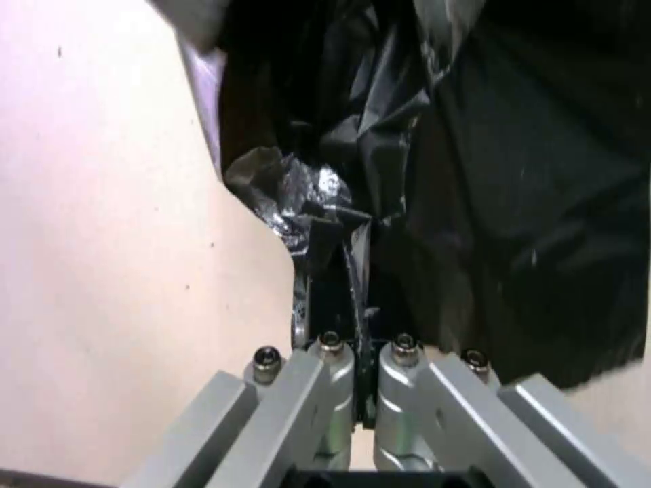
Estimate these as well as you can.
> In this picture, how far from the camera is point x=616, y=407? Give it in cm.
31.3 cm.
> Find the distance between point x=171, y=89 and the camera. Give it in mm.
323 mm.
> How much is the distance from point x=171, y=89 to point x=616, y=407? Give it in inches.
19.3 in.
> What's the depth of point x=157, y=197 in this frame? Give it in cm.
37.1 cm.
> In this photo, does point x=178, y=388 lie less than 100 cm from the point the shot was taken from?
Yes.
